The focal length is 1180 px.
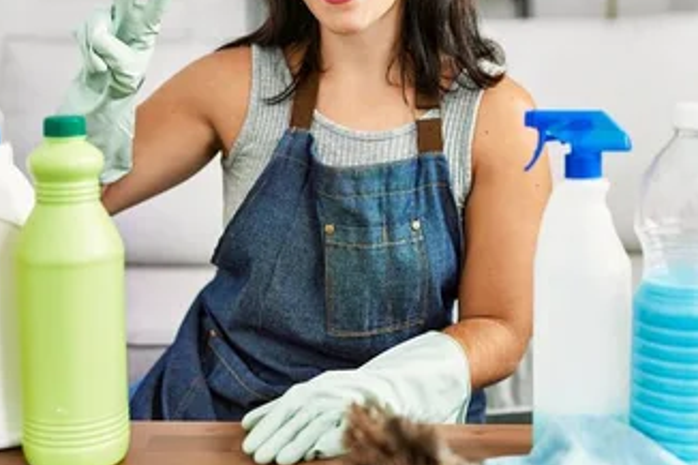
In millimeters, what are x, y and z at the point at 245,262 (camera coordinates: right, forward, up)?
(-111, 1255, -32)

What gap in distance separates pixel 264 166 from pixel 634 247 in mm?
1256

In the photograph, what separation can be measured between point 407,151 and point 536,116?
337mm

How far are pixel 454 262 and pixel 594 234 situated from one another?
0.39 metres

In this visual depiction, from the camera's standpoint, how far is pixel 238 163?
129 centimetres

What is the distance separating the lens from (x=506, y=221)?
1.20 m

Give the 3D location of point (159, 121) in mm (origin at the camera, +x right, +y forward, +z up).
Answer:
(-214, 1322, 126)

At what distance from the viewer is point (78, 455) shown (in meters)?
0.88

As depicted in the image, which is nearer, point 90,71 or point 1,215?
point 1,215

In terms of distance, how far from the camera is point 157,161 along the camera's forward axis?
1320 mm

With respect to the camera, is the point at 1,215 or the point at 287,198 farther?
the point at 287,198

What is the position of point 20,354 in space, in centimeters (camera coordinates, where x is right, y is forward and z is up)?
(-25, 89, -9)

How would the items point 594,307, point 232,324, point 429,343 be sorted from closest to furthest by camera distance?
point 594,307, point 429,343, point 232,324

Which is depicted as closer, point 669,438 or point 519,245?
point 669,438

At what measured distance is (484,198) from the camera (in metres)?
1.21

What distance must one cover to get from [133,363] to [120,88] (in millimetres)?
898

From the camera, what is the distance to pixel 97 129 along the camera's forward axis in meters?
1.14

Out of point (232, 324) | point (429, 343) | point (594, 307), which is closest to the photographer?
point (594, 307)

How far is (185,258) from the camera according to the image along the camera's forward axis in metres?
2.25

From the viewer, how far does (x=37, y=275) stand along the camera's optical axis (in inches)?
32.9

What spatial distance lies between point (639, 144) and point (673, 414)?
1.53 metres

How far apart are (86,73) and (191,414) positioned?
1.29ft

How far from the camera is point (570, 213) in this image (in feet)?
2.74
